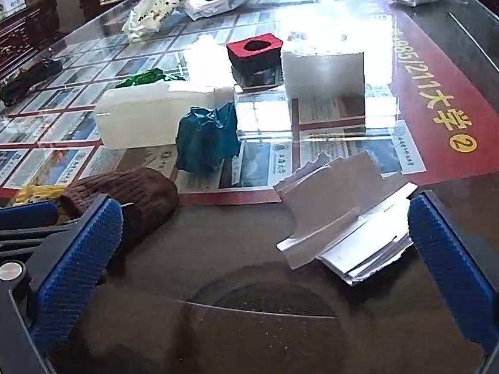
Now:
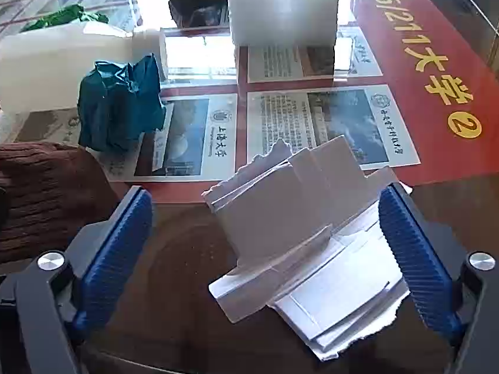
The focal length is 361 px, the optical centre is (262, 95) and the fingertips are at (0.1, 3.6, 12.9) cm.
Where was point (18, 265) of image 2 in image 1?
[133, 243]
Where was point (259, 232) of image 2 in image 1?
[310, 209]
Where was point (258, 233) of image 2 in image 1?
[310, 209]
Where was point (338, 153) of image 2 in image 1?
[363, 162]
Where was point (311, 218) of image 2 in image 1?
[345, 202]
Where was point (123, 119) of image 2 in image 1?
[212, 147]
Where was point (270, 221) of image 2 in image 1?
[318, 202]
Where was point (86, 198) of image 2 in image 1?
[169, 207]
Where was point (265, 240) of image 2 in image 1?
[314, 214]
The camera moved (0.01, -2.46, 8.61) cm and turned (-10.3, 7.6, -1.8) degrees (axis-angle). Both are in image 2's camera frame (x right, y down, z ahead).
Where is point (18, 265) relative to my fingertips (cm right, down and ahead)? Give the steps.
Match in image 1: (133, 243)
Lens distortion: too large to triangulate
Estimated depth ≈ 12.6 cm
Right of the camera ≈ -11.4 cm
Down from the camera ≈ 7.9 cm
From the fingertips = (right, down, depth) − fingertips = (-11.4, 7.9, 12.6) − (0.1, 3.6, 12.9) = (-11.5, 4.3, -0.3) cm
Would closing now pinch that exact spot? no
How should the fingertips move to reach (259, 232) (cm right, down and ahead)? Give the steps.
Match in image 1: (310, 209)
Lens distortion: small
With the camera's turn undone = (310, 209) rotated by (10.3, -7.6, 1.8) degrees = (258, 141)
Shift in y = 141 − 232 = -91 px
Pixels from centre = 141 − 95 = 46 px
Depth = (focal length × move down − pixels from centre × move ahead) / shift = (361 × (-2.46) − 46 × 8.61) / (-91) = (-888.06 − 396.06) / (-91) = -1284.12 / (-91) = 14.1 cm
Right of the camera ≈ -0.1 cm
Down from the camera ≈ 5.6 cm
From the fingertips = (right, down, depth) − fingertips = (-0.1, 5.6, 14.1) − (0.1, 3.6, 12.9) = (-0.2, 2.0, 1.2) cm
Would closing now pinch that exact spot? no
